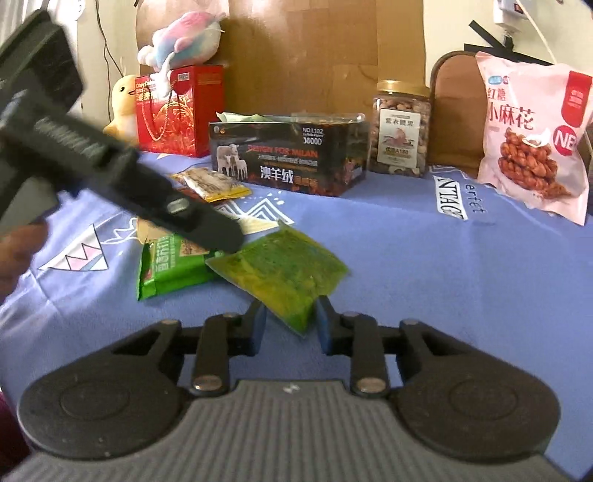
<question>The yellow plush near [123, 104] vs the plush toy near [186, 38], which is nearer the lens?</question>
<answer>The plush toy.</answer>
<question>What's the z-distance of pixel [152, 69] from the camera? No need to be exact.</question>
<answer>~24 inches.</answer>
<question>Tell me which of the green snack pouch near [281, 274] and pixel [403, 208] sits nearer to the lens.</question>
<answer>The green snack pouch near [281, 274].</answer>
<question>Estimate the camera's range to pixel [168, 93]. No need to be exact.</question>
<answer>~18 inches.</answer>
<question>Along the viewing direction, how far away is pixel [277, 7]? No need to be exact.</question>
<answer>~17 inches.</answer>
<question>is pixel [424, 363] further away than 5 inches from cam
Reply YES or NO.</question>
<answer>NO.</answer>
